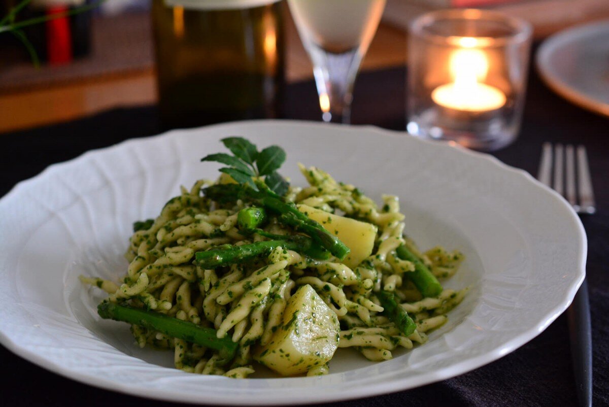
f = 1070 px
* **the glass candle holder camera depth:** 65.9 centimetres
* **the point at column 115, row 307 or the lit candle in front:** The point at column 115, row 307
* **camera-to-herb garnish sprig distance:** 48.0 centimetres
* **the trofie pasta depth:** 42.8 centimetres
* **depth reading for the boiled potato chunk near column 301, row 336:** 40.8 centimetres
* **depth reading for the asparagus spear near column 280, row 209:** 45.2 centimetres
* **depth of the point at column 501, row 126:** 65.5 centimetres
